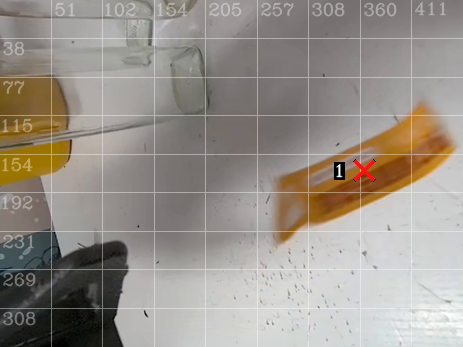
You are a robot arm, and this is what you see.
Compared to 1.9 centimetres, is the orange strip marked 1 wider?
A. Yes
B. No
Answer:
A
